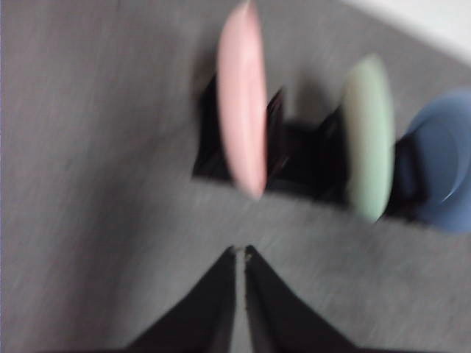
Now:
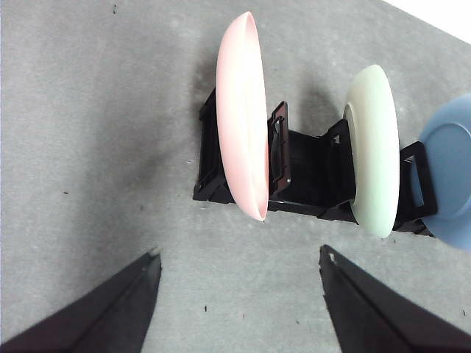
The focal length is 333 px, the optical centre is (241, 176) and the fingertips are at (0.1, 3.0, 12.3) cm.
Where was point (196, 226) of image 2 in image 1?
[195, 202]
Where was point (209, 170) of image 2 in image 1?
[209, 147]
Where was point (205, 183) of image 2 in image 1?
[205, 159]
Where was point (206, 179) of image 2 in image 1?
[206, 155]
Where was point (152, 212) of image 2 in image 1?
[152, 188]
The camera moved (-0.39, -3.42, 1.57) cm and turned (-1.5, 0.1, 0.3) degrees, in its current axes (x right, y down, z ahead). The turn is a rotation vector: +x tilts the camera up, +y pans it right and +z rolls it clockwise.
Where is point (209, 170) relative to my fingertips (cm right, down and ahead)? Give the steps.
Match in image 1: (209, 147)
Lens distortion: small
Corrected for the turn = (209, 147) rotated by (1.5, -0.1, -0.3) degrees = (208, 138)
Parallax in y = 138 - 170 = -32 px
Pixels from centre = 138 - 176 = -38 px
Depth = (focal length * move down - pixels from centre * move ahead) / parallax = (333 * (-3.42) - (-38) * 1.57) / (-32) = (-1138.86 - (-59.66)) / (-32) = -1079.2 / (-32) = 33.7 cm
Right of the camera = (x - centre x) * depth / focal length = (209 - 241) * 33.7 / 333 = -3.2 cm
Down from the camera = (y - centre y) * depth / focal length = (170 - 176) * 33.7 / 333 = -0.6 cm
From the fingertips = (right, down, depth) - fingertips = (-3.2, -0.6, 33.7) - (0.1, 3.0, 12.3) = (-3.3, -3.6, 21.4) cm
Between the fingers? no
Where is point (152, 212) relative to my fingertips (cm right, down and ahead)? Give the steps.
Match in image 1: (152, 188)
Lens distortion: small
Corrected for the turn = (152, 188) rotated by (1.5, -0.1, -0.3) degrees = (151, 180)
Parallax in y = 180 - 212 = -32 px
Pixels from centre = 180 - 176 = 4 px
Depth = (focal length * move down - pixels from centre * move ahead) / parallax = (333 * (-3.42) - 4 * 1.57) / (-32) = (-1138.86 - 6.28) / (-32) = -1145.14 / (-32) = 35.8 cm
Right of the camera = (x - centre x) * depth / focal length = (152 - 241) * 35.8 / 333 = -9.6 cm
Down from the camera = (y - centre y) * depth / focal length = (212 - 176) * 35.8 / 333 = 3.9 cm
From the fingertips = (right, down, depth) - fingertips = (-9.6, 3.9, 35.8) - (0.1, 3.0, 12.3) = (-9.7, 0.9, 23.5) cm
Between the fingers? no
